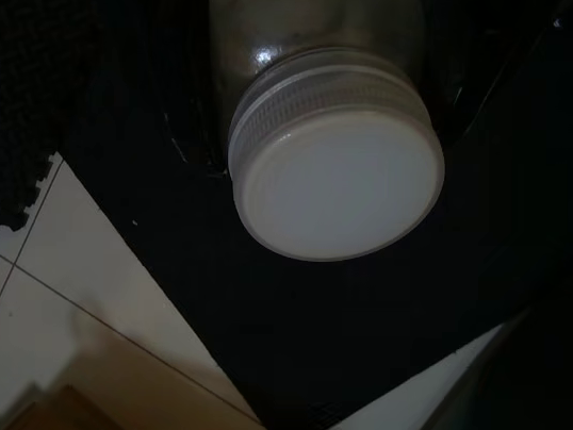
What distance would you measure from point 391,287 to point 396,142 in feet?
1.833

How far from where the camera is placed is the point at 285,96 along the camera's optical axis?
6.4cm

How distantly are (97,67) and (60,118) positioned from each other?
9.2cm

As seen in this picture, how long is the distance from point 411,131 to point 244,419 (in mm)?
682

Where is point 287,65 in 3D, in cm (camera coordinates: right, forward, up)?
(0.0, 6.7, 2.3)

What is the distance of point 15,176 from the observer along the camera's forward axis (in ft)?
2.048

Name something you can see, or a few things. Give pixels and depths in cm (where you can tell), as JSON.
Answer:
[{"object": "white screw lid", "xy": [337, 193], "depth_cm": 7.1}, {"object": "black mat", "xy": [284, 332]}]

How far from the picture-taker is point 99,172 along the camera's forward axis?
61.4 cm

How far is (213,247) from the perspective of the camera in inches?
24.14

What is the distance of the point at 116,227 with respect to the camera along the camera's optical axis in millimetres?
627

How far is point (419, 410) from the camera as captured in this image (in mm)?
627

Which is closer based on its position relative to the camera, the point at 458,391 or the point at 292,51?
the point at 292,51

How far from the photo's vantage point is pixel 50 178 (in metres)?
0.626

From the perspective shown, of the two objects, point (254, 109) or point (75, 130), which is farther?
point (75, 130)

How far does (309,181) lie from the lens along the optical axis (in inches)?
2.69

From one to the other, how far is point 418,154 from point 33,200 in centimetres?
70.1

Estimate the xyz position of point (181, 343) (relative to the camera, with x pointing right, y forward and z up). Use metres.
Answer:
(-0.163, 0.645, -0.199)
